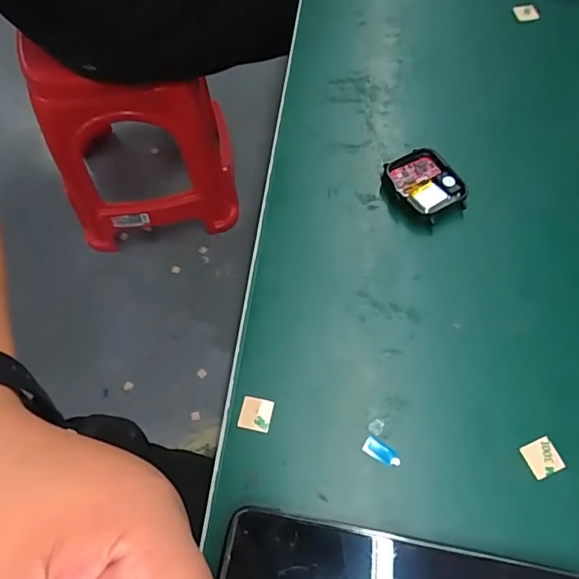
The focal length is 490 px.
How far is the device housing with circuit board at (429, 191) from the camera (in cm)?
29.3
